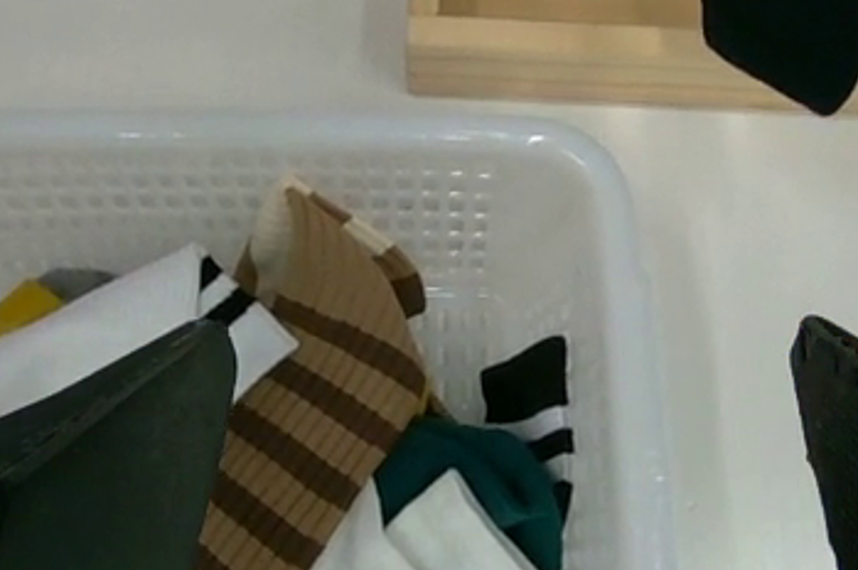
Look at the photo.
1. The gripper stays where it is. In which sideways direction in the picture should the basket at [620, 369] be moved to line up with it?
left
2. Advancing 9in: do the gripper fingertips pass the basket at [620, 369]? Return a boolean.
true
